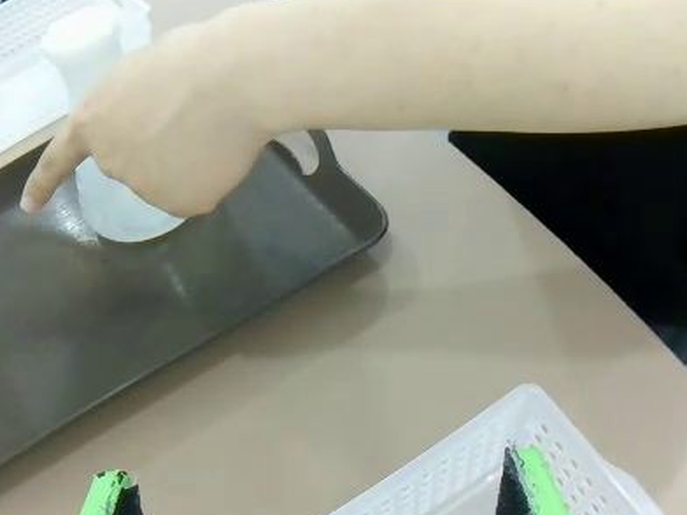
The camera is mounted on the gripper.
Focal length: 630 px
From the camera's viewpoint, is the flask located at [106, 209] closer in than the point at [53, 44]?
1. Yes 2. No
2. No
Which is closer to where the photo was taken from, the point at [554, 230] or the point at [312, 263]?
1. the point at [312, 263] 2. the point at [554, 230]
1. the point at [312, 263]
Range to the point at [603, 428]?
1. 0.171 metres 2. 0.361 metres
2. 0.361 metres
For my depth test, please say which of the point at [291, 116] and the point at [27, 359] is the farther object.
1. the point at [291, 116] 2. the point at [27, 359]
2. the point at [27, 359]
Find the distance between the point at [284, 221] and the camera.
1. 0.476 metres 2. 0.760 metres
1. 0.476 metres
What is the Euclidean distance between the flask located at [106, 209] and the point at [554, 230]?
1. 0.195 metres 2. 0.364 metres
2. 0.364 metres
For the log: distance between the point at [603, 428] and the point at [284, 221]?
1. 0.269 metres 2. 0.154 metres
1. 0.269 metres
